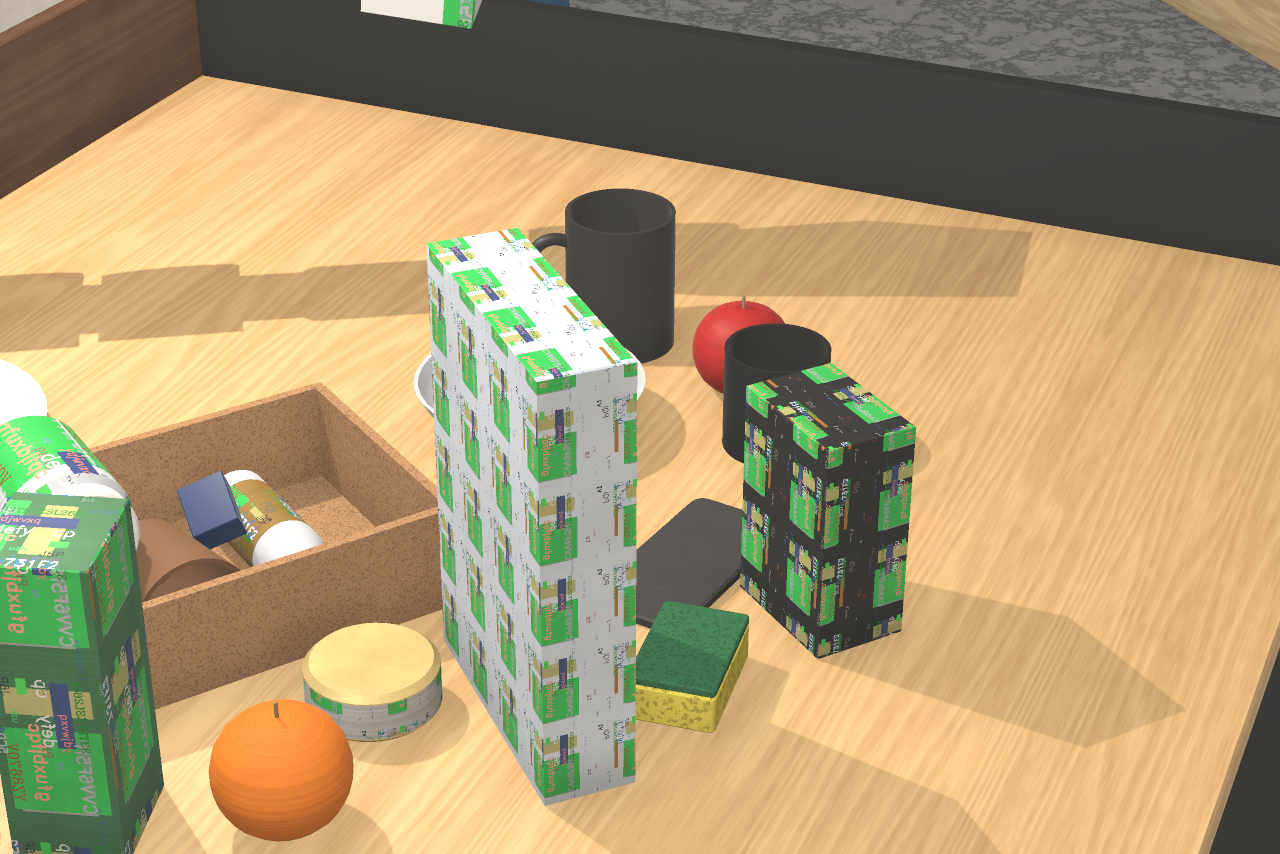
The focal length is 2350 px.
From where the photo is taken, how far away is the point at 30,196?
6.979 ft

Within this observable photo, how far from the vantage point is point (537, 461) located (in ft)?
4.14

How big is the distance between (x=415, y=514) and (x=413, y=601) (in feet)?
0.20

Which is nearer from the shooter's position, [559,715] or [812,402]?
[559,715]

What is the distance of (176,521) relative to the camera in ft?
5.39

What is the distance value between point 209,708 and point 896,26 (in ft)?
12.21

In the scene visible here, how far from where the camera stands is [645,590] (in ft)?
5.13

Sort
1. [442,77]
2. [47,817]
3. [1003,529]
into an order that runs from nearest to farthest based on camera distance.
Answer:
1. [47,817]
2. [1003,529]
3. [442,77]

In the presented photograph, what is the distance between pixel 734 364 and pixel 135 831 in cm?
57.0

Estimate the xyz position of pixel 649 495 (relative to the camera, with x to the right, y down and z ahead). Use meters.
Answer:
(0.007, 0.049, 1.683)

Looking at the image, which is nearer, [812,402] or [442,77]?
[812,402]

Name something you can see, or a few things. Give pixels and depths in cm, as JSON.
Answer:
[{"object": "box", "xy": [826, 508], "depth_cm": 145.2}, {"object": "mug", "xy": [623, 264], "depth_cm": 180.9}]

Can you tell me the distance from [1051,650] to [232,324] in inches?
29.48

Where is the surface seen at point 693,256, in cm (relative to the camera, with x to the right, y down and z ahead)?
(4.6, -14.7, 202.6)

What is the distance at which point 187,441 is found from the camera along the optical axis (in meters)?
1.62

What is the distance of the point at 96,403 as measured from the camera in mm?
1796

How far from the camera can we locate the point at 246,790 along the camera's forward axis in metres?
1.31

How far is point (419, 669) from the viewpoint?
4.719 ft
